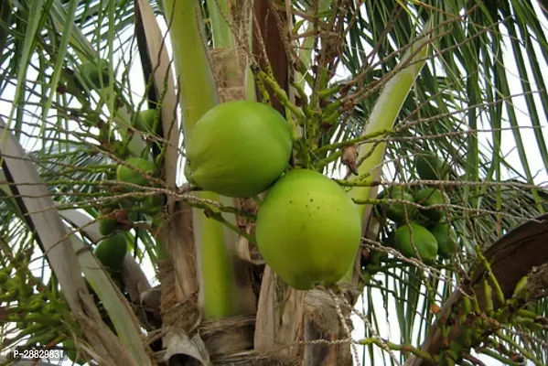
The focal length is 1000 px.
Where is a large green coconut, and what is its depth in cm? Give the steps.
Location: (308, 230)
Edges: (297, 169), (317, 284)
Span in the image = sqrt((317 - 297)**2 + (284 - 169)**2) = 117 px
Physical span ~ 21.0 cm
Depth = focal length * physical span / span in the image = 1000 * 21.0 / 117 = 179.5 cm
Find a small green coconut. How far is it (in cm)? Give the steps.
Location: (238, 149)
Edges: (185, 172), (288, 127)
Span in the image = sqrt((288 - 185)**2 + (172 - 127)**2) = 112 px
Physical span ~ 21.0 cm
Depth = focal length * physical span / span in the image = 1000 * 21.0 / 112 = 187.5 cm
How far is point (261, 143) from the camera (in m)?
1.831
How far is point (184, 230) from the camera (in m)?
2.723
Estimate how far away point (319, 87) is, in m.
1.961
